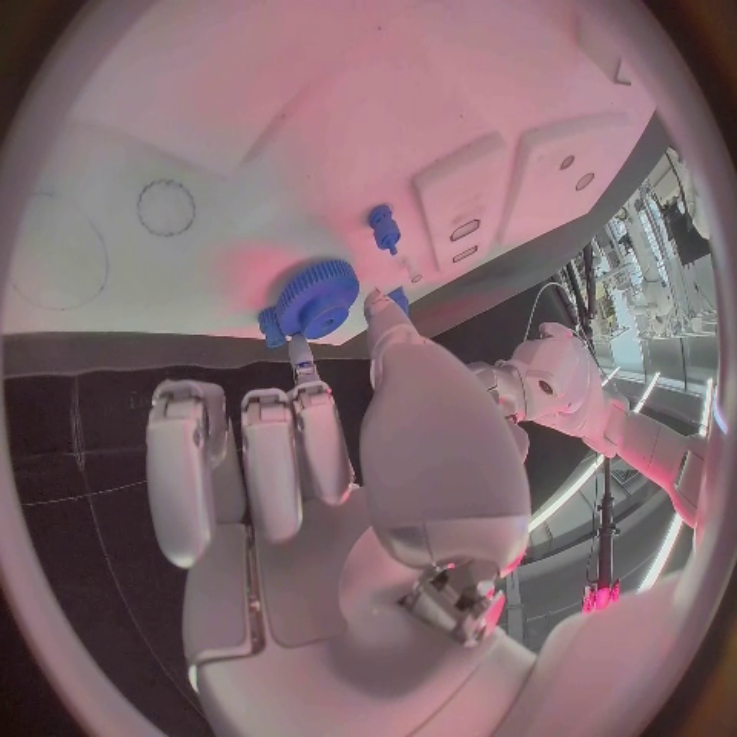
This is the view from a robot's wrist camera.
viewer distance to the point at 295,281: 12 centimeters.
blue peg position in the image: 381,229
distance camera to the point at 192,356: 16 centimeters.
